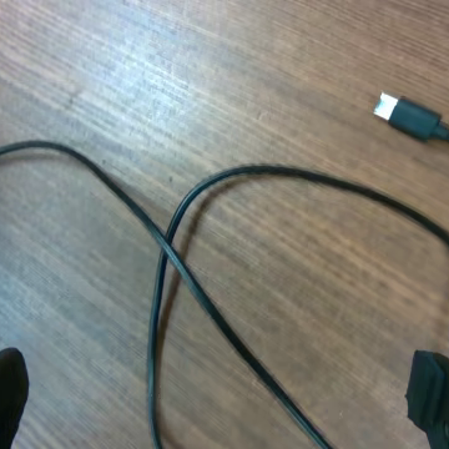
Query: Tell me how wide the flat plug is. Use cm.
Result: 1.1 centimetres
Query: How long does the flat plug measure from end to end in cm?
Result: 2.8 centimetres
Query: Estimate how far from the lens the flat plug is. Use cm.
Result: 14.5 centimetres
